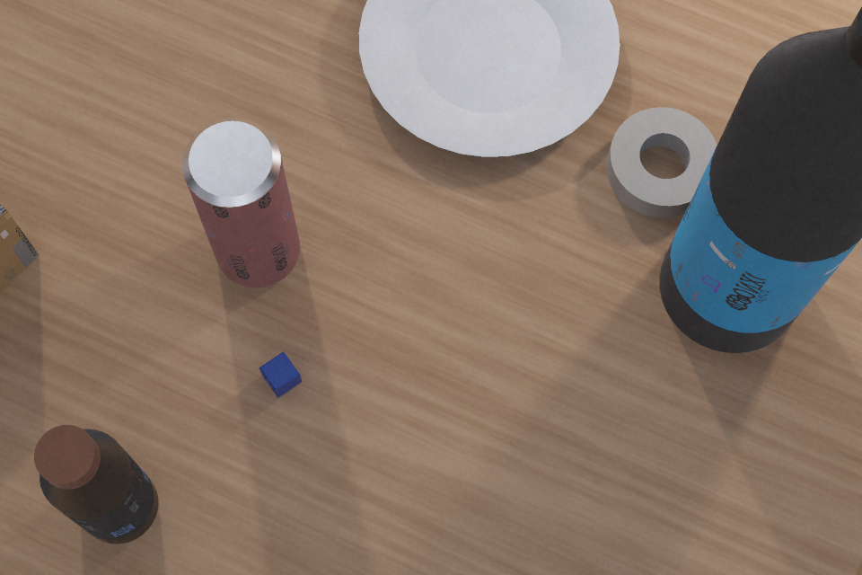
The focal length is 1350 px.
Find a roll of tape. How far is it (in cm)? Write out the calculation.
Location: (664, 134)
Edge pixels: (633, 209), (679, 110)
Size in the image = √((679 − 633)² + (209 − 110)²) = 109 px
Physical size ≈ 7.2 cm
Depth = focal length × physical size ÷ size in the image = 1350 × 7.2 ÷ 109 = 89.2 cm
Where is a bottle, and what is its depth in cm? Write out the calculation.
Location: (95, 483)
Edge pixels: (63, 514), (126, 451)
Size in the image = √((126 − 63)² + (514 − 451)²) = 89 px
Physical size ≈ 4.4 cm
Depth = focal length × physical size ÷ size in the image = 1350 × 4.4 ÷ 89 = 66.7 cm
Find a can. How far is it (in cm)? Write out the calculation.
Location: (242, 200)
Edge pixels: (199, 214), (289, 191)
Size in the image = √((289 − 199)² + (214 − 191)²) = 93 px
Physical size ≈ 5.1 cm
Depth = focal length × physical size ÷ size in the image = 1350 × 5.1 ÷ 93 = 74.0 cm
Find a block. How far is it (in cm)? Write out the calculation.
Location: (280, 375)
Edge pixels: (271, 360), (290, 388)
Size in the image = √((290 − 271)² + (388 − 360)²) = 34 px
Physical size ≈ 2.0 cm
Depth = focal length × physical size ÷ size in the image = 1350 × 2.0 ÷ 34 = 79.4 cm
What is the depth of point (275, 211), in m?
0.75
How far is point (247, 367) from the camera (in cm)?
82.4
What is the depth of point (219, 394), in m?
0.82
